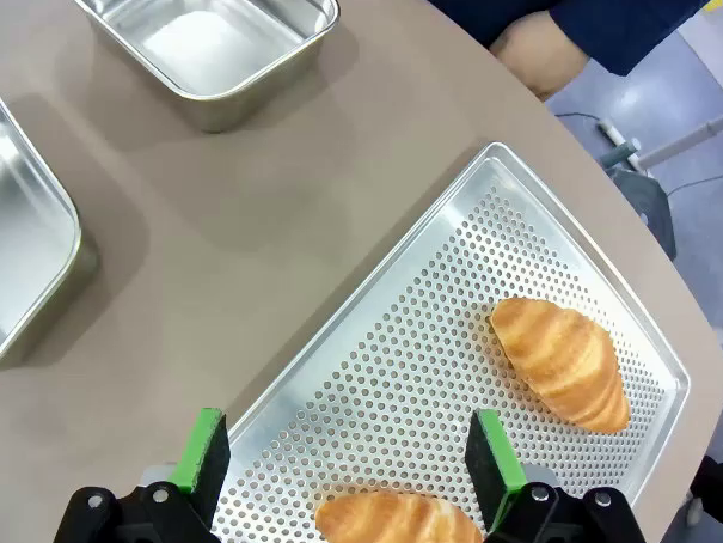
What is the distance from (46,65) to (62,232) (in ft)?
0.499

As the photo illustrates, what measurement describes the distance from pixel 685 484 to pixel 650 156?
1591 mm

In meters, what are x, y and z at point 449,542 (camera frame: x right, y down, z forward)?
(0.053, 0.158, 0.216)

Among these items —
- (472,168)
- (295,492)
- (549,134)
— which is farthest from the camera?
(549,134)

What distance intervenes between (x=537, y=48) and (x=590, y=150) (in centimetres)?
137.5

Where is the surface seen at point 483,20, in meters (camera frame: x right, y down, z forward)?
(0.133, -0.272, 0.404)

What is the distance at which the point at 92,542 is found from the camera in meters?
0.062

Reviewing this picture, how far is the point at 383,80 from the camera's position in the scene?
0.308 metres

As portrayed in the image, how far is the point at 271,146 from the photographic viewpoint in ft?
0.915

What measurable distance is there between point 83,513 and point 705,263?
2229mm

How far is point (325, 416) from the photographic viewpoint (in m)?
0.255

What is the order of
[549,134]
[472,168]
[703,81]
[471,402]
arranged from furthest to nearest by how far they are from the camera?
[703,81] → [549,134] → [472,168] → [471,402]

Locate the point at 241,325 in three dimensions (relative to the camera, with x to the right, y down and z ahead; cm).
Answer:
(-7.2, 3.3, 25.4)

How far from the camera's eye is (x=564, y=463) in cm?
28.6

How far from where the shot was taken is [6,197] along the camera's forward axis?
0.225 m

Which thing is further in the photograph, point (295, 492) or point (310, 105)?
point (310, 105)

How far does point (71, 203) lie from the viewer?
0.615 feet

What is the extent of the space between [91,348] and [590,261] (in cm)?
37.3

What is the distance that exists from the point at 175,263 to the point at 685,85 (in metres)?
2.838

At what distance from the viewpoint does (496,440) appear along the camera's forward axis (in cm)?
11.2

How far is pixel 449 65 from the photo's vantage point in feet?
1.073

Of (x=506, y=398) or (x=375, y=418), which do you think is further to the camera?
(x=506, y=398)

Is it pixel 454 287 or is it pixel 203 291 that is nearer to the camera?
pixel 203 291
